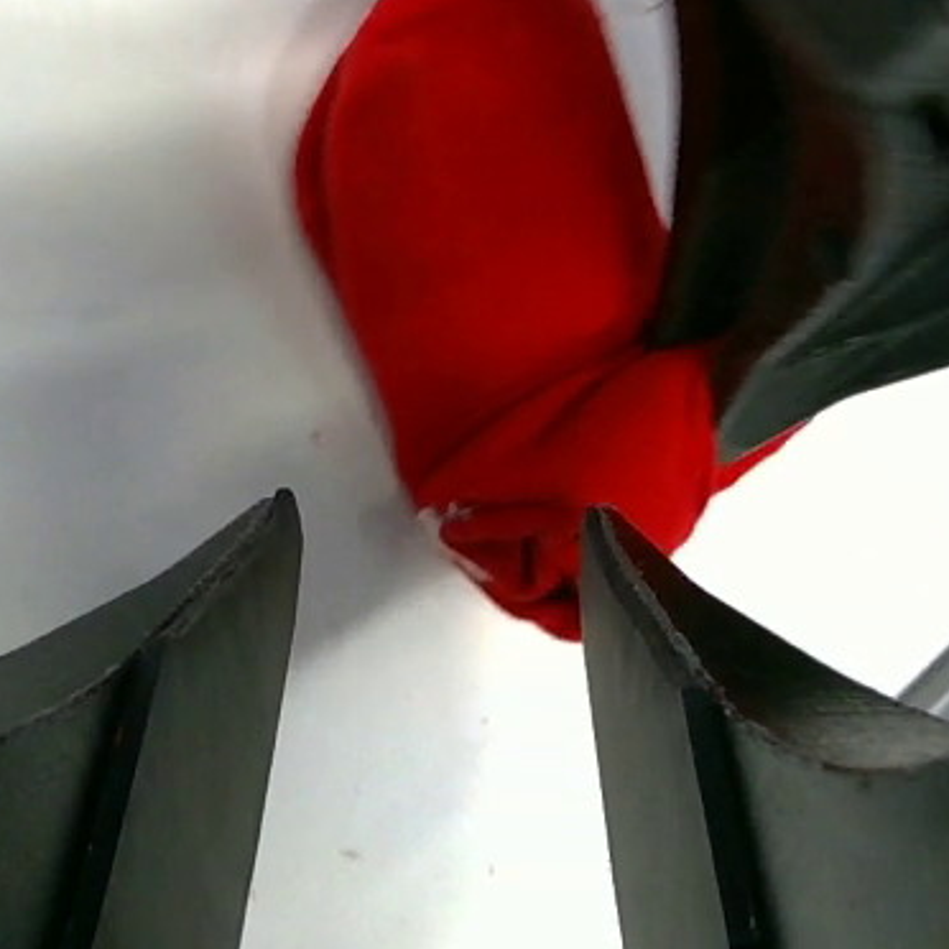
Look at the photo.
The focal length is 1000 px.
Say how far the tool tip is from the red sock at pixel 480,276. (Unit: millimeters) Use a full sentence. The red sock at pixel 480,276 is located 50 mm from the end effector's fingertips.
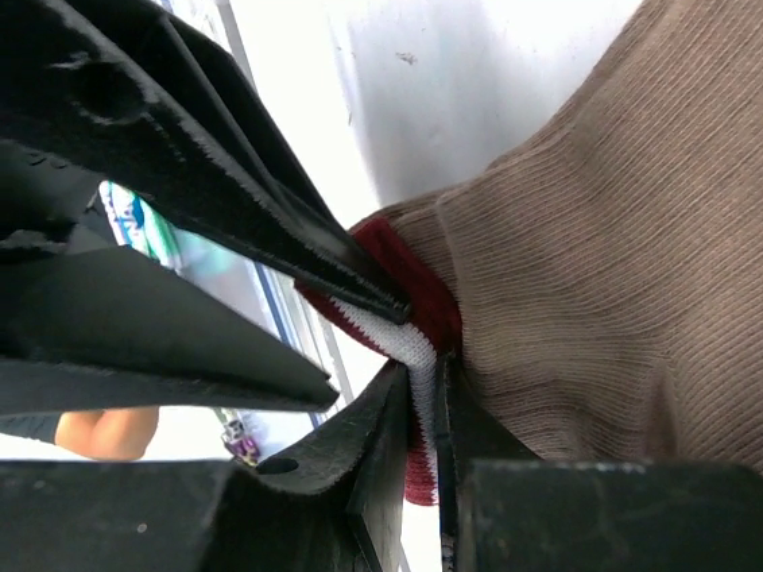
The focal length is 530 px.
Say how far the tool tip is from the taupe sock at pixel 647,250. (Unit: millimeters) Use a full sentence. The taupe sock at pixel 647,250 is located 77 mm from the end effector's fingertips.
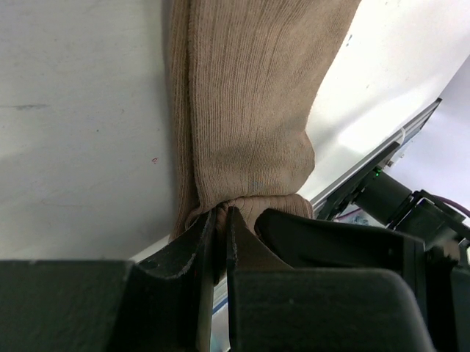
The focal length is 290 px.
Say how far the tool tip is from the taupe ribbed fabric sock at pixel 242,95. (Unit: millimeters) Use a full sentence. The taupe ribbed fabric sock at pixel 242,95 is located 64 mm from the end effector's fingertips.
